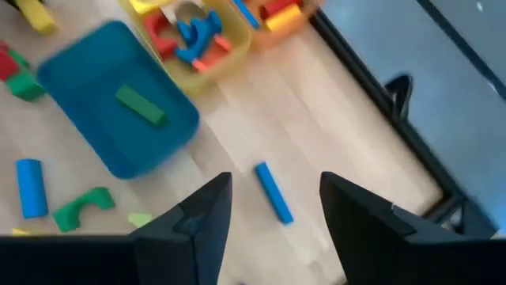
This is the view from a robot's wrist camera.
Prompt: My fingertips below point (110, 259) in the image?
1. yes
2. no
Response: 2

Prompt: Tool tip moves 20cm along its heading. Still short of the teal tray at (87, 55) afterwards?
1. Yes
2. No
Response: 1

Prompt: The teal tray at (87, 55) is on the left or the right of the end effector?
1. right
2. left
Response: 2

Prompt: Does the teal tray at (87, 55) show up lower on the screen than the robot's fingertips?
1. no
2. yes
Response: 1

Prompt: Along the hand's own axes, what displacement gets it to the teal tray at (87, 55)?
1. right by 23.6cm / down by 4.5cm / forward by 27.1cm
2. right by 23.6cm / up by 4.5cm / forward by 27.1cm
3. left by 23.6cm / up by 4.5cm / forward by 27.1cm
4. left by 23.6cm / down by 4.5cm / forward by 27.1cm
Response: 3

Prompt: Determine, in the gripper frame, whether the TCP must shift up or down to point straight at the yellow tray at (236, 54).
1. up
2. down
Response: 1

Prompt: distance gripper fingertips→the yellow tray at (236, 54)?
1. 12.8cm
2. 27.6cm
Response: 2

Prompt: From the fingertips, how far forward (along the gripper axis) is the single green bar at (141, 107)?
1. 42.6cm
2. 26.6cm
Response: 2

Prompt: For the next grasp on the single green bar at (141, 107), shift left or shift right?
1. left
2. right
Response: 1

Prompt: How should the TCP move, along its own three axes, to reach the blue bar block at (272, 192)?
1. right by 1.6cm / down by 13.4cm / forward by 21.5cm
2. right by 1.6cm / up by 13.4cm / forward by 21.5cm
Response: 1

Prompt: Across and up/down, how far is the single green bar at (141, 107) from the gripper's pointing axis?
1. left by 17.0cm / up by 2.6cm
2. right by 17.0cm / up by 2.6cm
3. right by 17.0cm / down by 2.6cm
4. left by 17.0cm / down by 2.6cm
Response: 4

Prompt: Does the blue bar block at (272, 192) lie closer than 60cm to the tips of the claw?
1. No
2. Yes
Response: 2

